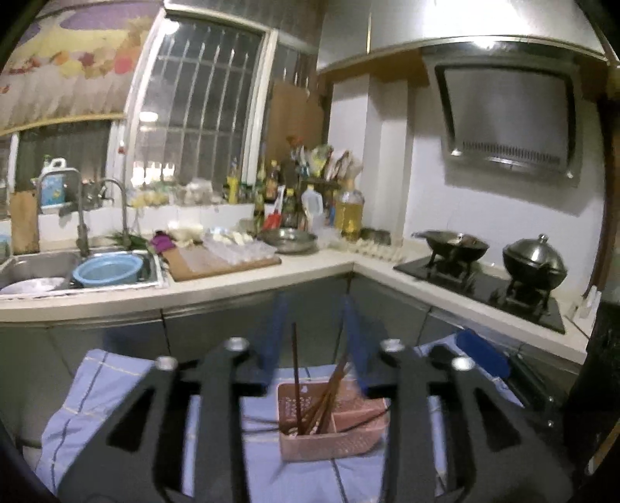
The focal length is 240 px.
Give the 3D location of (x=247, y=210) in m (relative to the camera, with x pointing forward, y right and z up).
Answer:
(1.204, -0.346, 0.180)

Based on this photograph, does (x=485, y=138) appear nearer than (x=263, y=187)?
Yes

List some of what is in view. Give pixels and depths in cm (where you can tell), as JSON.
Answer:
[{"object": "wok", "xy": [452, 242]}, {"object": "pink slotted utensil basket", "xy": [329, 430], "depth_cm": 27.3}, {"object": "cutting board", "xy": [217, 263], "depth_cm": 74.0}, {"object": "stove", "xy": [484, 283], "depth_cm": 81.6}, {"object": "light blue checked cloth", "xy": [97, 391]}, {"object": "sink", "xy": [39, 267]}]

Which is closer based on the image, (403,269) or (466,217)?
(403,269)

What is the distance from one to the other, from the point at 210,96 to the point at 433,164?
1.36m

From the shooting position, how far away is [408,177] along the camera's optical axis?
129.6 centimetres

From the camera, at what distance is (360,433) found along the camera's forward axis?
0.26 meters

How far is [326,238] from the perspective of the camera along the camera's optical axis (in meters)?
1.13

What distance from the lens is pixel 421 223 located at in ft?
4.24

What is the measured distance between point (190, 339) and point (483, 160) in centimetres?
135.3

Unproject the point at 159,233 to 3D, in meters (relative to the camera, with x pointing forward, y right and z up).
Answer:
(0.833, -0.635, 0.048)

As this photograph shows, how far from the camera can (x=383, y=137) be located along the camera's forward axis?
1.30m

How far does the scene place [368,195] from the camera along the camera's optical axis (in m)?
1.36

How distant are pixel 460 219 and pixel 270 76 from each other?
1.36m

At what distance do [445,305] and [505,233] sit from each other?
62.4 centimetres

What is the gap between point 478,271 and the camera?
96.2 cm

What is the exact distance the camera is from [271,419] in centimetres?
34.9

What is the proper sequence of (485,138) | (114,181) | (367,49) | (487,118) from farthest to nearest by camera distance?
(367,49)
(485,138)
(487,118)
(114,181)
